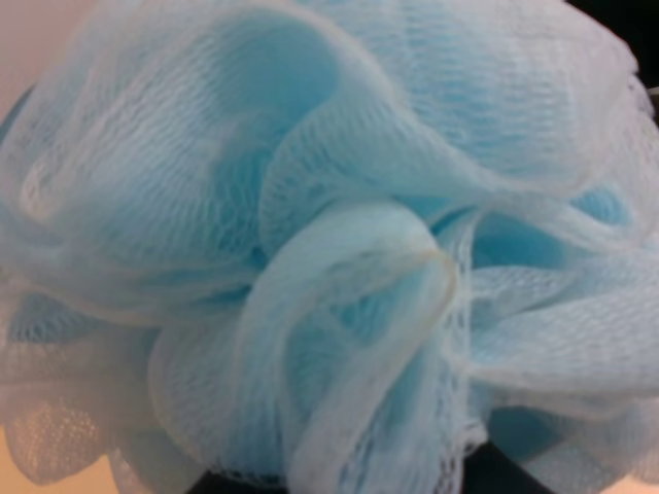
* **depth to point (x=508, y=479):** 3.0 inches
